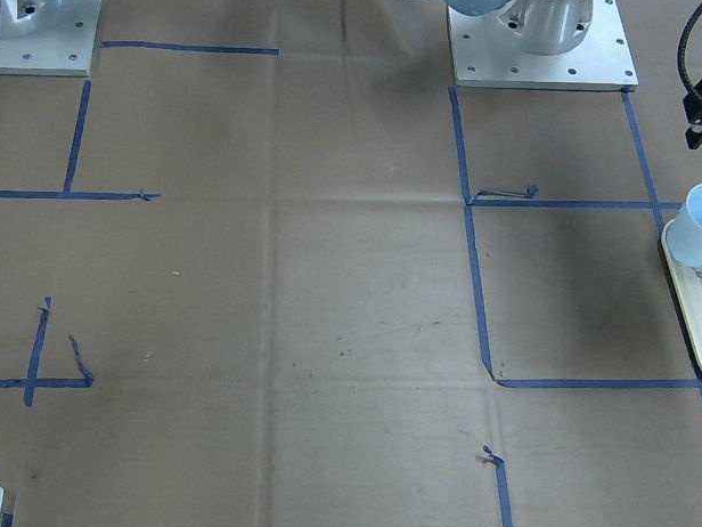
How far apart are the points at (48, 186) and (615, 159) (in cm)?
71.8
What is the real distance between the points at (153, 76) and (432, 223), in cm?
42.2
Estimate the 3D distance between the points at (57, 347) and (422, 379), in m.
0.40
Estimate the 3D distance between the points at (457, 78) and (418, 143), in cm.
12.5
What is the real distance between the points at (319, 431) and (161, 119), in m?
0.46
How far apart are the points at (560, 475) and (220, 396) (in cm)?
36.3
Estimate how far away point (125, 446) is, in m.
0.81
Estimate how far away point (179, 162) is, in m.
0.99
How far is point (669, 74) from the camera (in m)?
1.10
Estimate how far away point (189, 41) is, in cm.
109.3
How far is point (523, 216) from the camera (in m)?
0.98
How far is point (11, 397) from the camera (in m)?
0.83
